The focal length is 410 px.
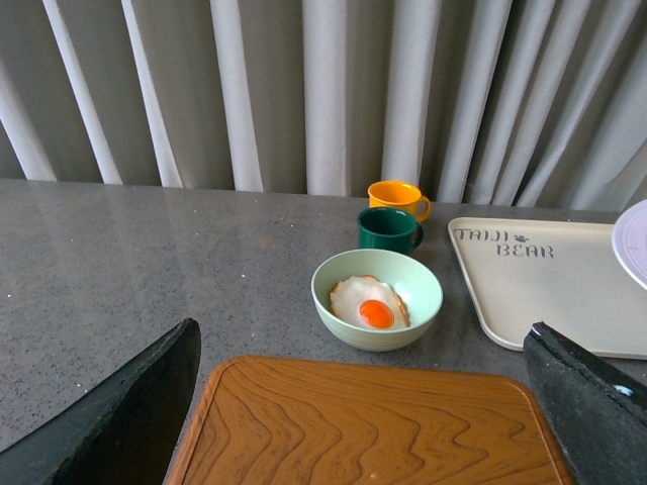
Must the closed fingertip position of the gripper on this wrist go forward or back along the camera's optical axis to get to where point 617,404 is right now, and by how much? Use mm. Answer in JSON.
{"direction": "back", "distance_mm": 30}

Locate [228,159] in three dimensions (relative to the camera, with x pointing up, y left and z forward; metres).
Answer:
(0.161, 0.169, 0.728)

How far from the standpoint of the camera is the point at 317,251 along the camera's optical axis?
21.84 inches

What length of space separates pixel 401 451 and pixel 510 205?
1.703 feet

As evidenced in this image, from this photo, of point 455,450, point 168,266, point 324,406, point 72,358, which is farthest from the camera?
point 168,266

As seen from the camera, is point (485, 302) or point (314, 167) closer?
point (485, 302)

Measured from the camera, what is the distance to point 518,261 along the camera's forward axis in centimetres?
53.7

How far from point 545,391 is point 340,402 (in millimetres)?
268

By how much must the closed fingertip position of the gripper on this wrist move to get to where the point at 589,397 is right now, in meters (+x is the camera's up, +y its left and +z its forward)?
(-0.008, -0.043, -0.024)

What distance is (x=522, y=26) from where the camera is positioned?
0.52 metres

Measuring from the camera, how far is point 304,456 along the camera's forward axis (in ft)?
0.98

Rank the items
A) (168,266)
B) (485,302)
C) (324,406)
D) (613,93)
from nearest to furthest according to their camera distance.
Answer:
(324,406), (485,302), (168,266), (613,93)

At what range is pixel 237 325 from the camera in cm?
43.2

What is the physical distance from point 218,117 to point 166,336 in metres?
0.66

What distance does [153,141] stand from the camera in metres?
0.68

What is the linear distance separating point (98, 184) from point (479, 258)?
2.192ft

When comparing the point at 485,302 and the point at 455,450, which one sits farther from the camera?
the point at 485,302

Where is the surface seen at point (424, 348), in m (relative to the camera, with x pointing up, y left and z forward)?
(-0.101, -0.102, 0.406)

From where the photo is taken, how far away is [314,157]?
0.67 meters

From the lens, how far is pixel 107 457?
64 millimetres

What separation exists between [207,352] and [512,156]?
53.4 cm

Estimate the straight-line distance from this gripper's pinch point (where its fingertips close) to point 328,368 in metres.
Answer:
0.28

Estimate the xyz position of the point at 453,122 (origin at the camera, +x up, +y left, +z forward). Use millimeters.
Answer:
(195, -204, 626)

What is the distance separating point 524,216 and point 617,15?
0.938 feet

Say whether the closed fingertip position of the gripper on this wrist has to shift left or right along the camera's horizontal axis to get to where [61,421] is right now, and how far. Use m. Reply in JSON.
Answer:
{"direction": "left", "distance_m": 0.051}

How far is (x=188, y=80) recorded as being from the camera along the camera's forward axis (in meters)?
0.64

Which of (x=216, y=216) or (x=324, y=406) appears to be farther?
(x=216, y=216)
